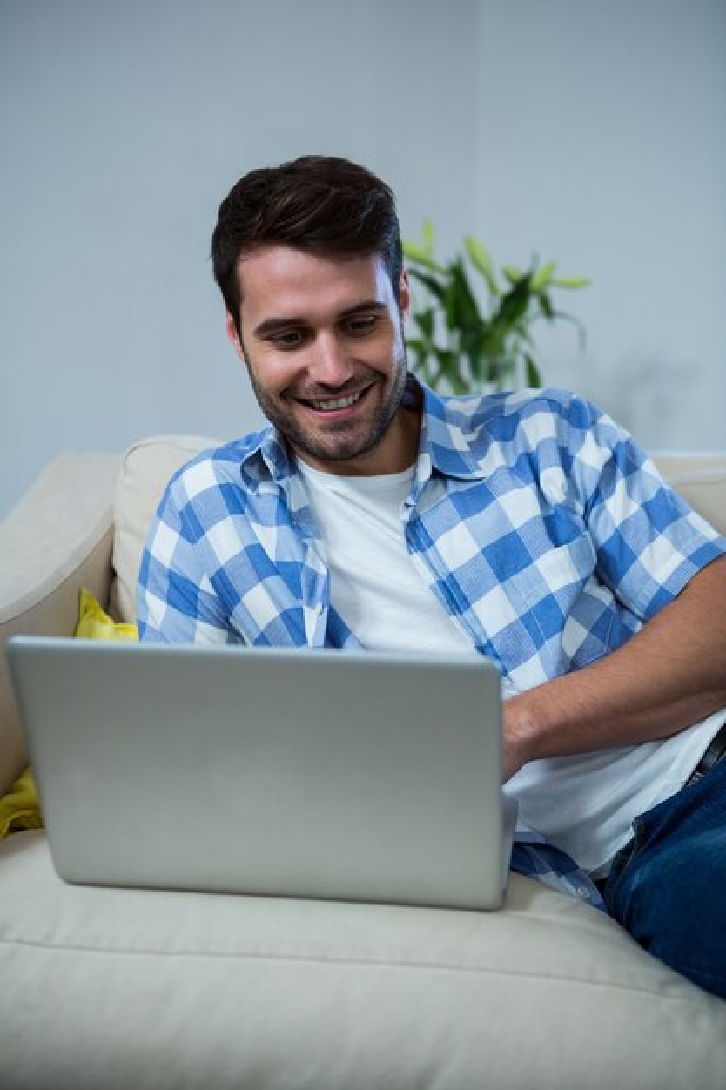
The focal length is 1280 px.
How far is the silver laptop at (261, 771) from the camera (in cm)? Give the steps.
Edge pixels: (28, 758), (500, 787)
True size ≈ 37.0 cm
Size in pixels = √((500 − 28)² + (787 − 758)²) = 473 px
Depth = focal length × true size / size in pixels = 1280 × 37.0 / 473 = 100.1 cm
